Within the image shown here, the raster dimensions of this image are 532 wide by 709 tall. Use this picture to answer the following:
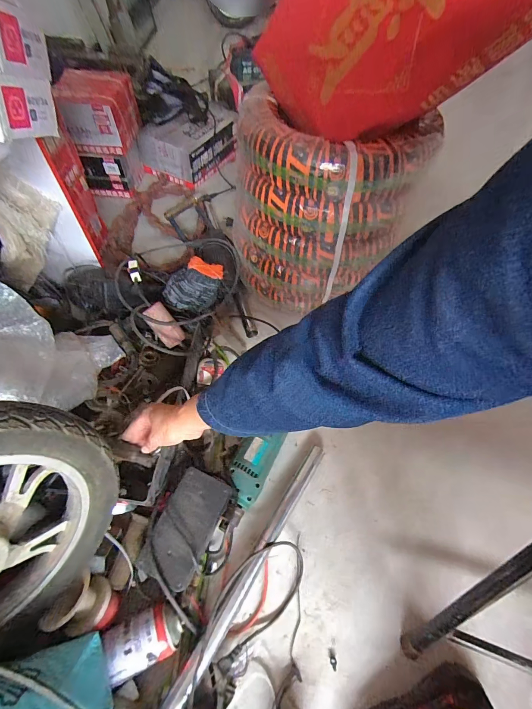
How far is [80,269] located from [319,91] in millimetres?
610

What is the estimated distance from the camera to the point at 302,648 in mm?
498

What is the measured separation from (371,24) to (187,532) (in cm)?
81.3

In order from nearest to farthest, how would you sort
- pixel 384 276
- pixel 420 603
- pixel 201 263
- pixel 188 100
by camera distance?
pixel 384 276 < pixel 420 603 < pixel 201 263 < pixel 188 100

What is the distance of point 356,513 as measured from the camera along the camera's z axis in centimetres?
60.7

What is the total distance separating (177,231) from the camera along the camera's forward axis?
0.900 metres

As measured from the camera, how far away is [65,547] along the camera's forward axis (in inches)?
16.70

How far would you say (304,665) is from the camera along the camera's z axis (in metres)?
0.488

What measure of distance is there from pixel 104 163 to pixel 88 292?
18.91 inches

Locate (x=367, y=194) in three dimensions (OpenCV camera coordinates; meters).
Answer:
(0.173, -0.274, 0.547)

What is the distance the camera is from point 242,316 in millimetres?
787

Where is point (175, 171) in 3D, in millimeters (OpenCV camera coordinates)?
(-298, -601, 1049)

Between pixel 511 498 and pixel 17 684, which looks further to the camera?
pixel 511 498

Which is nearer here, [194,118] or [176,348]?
[176,348]

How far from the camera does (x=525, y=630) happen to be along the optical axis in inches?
20.86

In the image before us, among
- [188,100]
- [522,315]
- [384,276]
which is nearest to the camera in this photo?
[522,315]

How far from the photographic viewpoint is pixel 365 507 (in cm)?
61.3

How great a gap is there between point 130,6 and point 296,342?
2.438 meters

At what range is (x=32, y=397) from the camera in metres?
0.423

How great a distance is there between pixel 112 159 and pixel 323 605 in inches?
46.78

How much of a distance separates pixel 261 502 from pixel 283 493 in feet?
0.146

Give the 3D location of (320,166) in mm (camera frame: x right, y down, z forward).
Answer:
(88, -305, 517)

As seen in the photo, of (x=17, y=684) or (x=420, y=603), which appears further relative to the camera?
(x=420, y=603)
